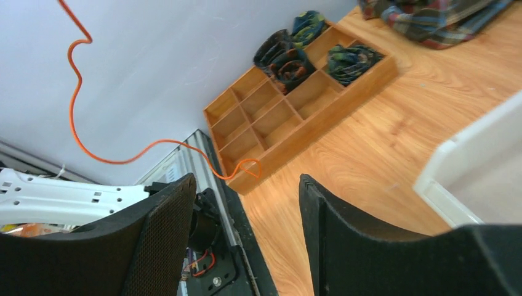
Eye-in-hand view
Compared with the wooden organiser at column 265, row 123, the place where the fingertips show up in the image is lower.
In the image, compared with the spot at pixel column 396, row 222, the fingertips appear higher.
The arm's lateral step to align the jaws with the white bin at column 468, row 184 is 10 inches right.
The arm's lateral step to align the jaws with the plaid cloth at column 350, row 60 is 6 inches right.
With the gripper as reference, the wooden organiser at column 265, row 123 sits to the right.
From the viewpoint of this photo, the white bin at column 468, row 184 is 12 inches away.
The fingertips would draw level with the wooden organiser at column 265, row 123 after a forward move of 11 inches.
